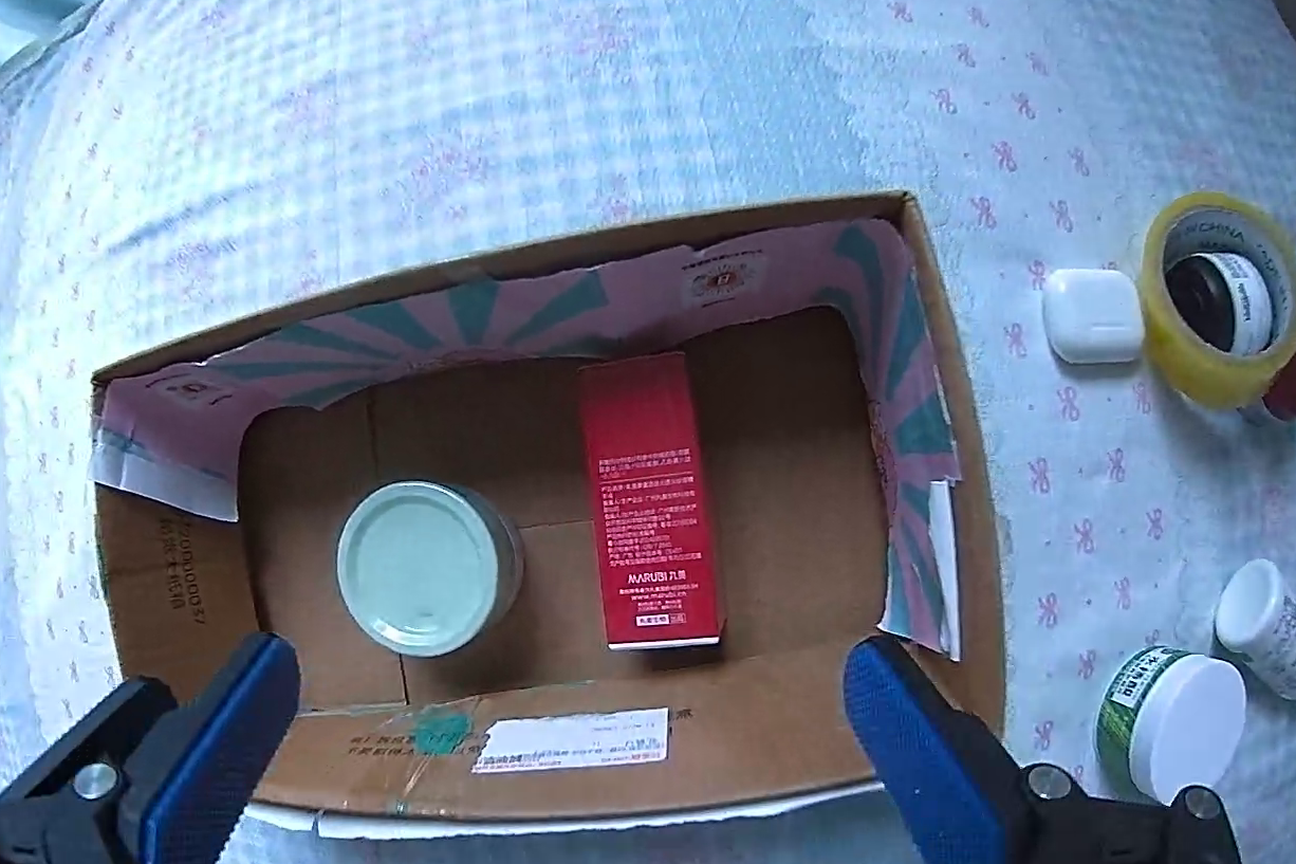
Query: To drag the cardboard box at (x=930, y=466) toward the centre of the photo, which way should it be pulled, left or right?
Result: left
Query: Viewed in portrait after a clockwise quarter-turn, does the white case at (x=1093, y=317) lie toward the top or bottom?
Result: bottom
